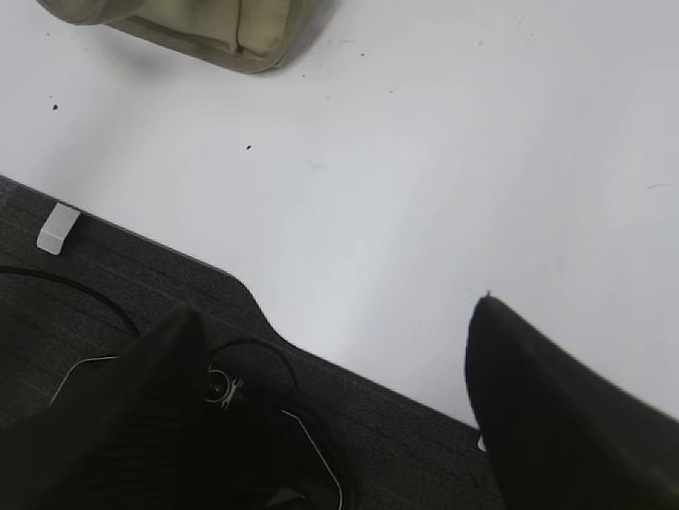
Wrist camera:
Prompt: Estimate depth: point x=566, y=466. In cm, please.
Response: Approximately 7.5 centimeters.

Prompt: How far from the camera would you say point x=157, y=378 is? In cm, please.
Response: Close to 9.3 centimeters.

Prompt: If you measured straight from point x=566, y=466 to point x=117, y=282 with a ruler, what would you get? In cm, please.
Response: roughly 107.8 centimeters

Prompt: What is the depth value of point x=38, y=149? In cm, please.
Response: The depth is 35.4 centimeters.

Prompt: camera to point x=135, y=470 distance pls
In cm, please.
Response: Roughly 8.4 centimeters.

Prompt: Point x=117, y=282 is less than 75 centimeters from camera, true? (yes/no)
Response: No.

